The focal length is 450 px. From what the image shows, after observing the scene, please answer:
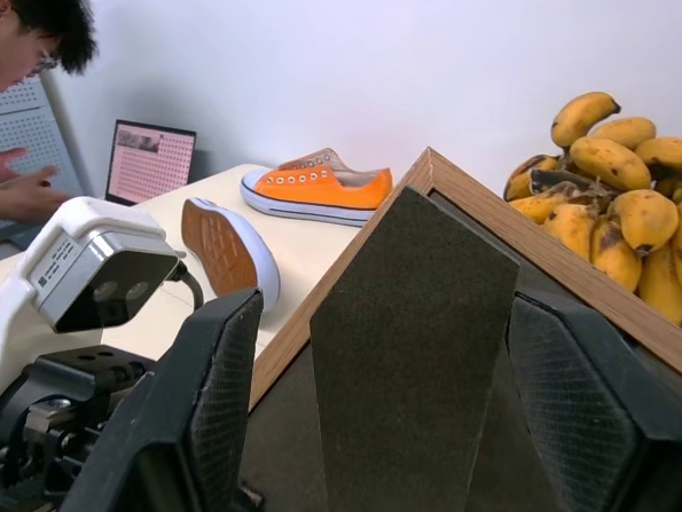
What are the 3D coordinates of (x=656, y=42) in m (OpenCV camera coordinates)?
(0.345, -0.234, 0.496)

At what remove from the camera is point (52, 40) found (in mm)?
825

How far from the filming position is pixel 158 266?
18.0cm

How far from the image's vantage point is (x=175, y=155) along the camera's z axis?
99.7 cm

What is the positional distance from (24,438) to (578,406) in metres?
0.171

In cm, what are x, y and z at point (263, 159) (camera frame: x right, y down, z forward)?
(-15.7, -19.5, 91.2)

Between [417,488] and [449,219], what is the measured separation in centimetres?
7.1

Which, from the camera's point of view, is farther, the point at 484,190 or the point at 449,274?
the point at 484,190

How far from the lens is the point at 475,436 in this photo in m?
0.110

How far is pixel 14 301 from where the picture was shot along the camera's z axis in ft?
0.513

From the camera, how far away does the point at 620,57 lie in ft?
1.699

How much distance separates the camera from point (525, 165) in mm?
497

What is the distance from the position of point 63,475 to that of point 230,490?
0.115 meters

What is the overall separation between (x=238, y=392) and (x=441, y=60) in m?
0.646

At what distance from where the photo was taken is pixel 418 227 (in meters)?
0.110

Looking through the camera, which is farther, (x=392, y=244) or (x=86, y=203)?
(x=86, y=203)

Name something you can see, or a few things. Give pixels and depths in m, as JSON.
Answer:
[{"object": "grey prop stand", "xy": [414, 365], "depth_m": 0.111}]

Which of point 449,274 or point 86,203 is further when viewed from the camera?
point 86,203
